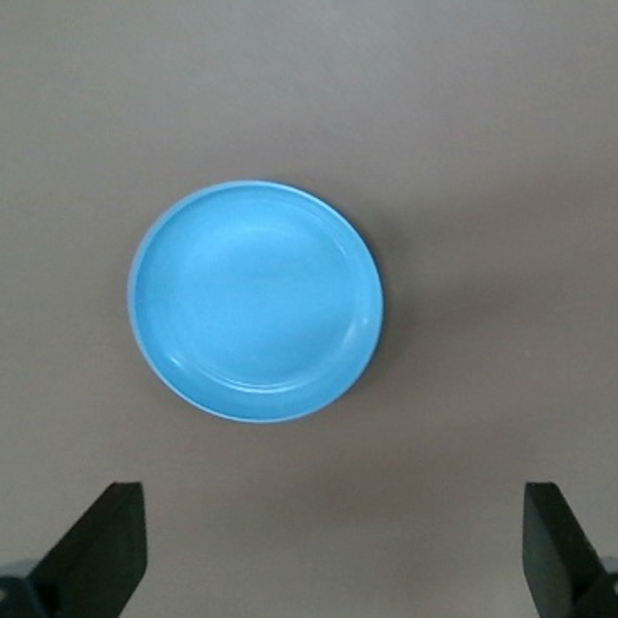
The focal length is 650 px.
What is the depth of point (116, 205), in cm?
51.2
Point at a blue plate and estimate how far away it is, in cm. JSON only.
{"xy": [255, 285], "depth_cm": 52.3}
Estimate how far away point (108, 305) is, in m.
0.530
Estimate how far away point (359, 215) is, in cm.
52.0
